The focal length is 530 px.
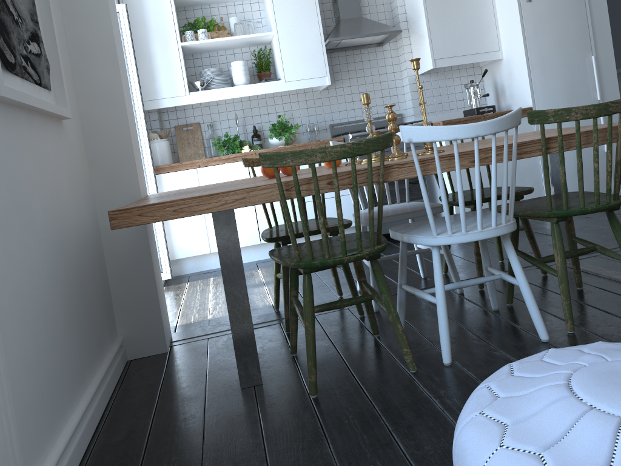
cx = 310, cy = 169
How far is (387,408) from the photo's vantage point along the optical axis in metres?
1.61

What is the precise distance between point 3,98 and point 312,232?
140 centimetres

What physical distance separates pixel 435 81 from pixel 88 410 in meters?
3.97

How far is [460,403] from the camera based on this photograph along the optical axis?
1569 mm

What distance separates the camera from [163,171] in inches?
162

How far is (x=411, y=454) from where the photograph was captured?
136 centimetres

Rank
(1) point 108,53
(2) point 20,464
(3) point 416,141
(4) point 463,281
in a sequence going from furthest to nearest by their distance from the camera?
(1) point 108,53 → (4) point 463,281 → (3) point 416,141 → (2) point 20,464

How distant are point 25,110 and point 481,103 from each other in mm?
4141

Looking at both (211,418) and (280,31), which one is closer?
(211,418)

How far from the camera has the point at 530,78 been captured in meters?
4.28

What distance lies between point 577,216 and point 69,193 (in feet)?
11.7

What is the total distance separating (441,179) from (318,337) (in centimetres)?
95

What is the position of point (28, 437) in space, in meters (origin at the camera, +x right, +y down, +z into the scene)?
(-0.69, 0.66, 1.31)

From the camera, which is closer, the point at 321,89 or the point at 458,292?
the point at 458,292

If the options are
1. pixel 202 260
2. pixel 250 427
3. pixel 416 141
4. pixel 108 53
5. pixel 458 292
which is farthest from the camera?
pixel 202 260

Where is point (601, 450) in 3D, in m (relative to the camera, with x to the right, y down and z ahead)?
(0.37, 0.36, 0.69)

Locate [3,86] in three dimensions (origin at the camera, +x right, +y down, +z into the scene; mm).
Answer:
(-820, -221, 1428)

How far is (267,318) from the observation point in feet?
8.87

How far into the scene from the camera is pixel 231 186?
220 centimetres

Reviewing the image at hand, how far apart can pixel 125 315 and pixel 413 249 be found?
209cm

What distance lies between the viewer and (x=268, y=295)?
3186 mm

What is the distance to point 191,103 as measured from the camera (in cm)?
428

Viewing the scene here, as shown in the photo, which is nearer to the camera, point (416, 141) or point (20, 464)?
point (20, 464)
